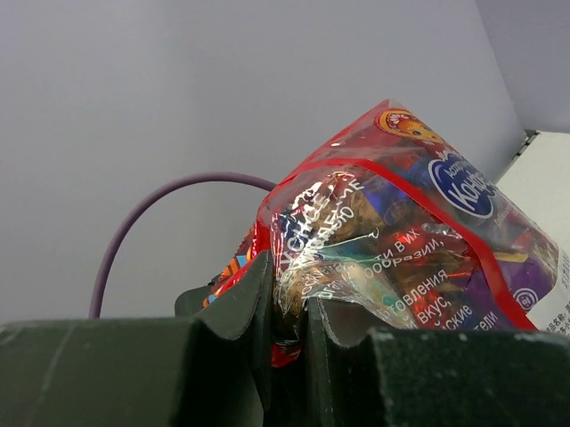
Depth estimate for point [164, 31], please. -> 41.5 cm.
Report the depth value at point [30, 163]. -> 40.0 cm.
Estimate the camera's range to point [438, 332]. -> 3.3 cm.
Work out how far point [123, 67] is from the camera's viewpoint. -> 40.9 cm.
